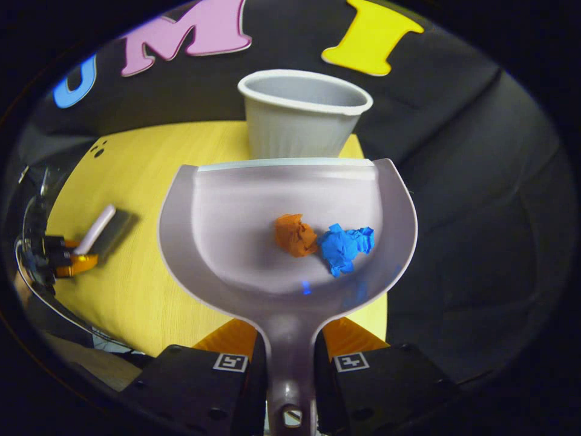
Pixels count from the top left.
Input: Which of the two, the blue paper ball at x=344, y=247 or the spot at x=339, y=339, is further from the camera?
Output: The blue paper ball at x=344, y=247.
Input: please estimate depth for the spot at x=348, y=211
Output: 165 millimetres.
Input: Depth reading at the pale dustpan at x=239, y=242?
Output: 159 millimetres.
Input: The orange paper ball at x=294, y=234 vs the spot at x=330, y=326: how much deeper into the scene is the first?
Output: 57 millimetres.
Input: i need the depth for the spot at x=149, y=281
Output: 278 millimetres.
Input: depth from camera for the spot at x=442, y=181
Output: 317 millimetres.
